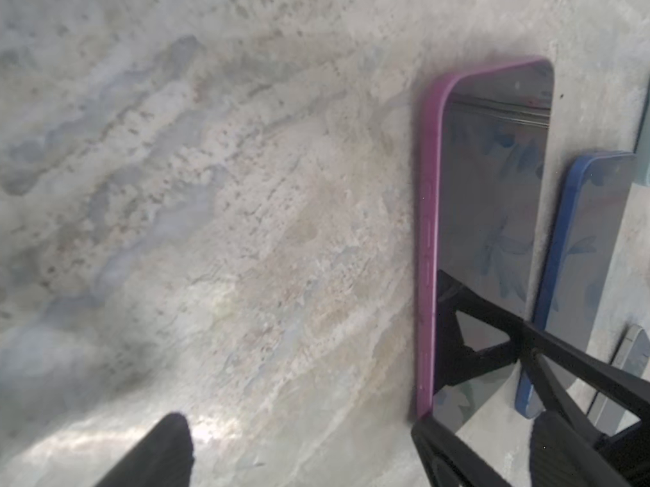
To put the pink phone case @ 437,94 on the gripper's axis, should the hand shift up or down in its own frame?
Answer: up
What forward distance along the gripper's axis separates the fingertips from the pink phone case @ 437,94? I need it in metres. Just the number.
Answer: 0.067
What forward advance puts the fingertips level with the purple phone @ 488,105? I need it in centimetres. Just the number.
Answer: 8.1
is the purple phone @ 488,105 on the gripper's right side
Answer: Yes
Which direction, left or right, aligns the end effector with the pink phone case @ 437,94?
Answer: right
